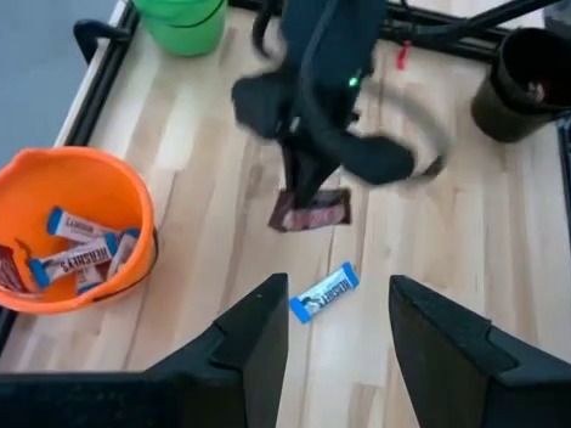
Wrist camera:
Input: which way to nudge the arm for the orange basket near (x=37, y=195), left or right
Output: Left.
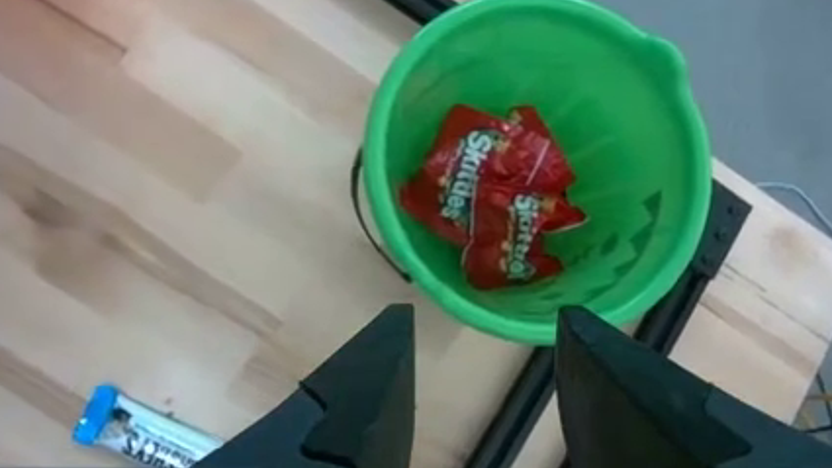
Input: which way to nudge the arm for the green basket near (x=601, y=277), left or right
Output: Right.
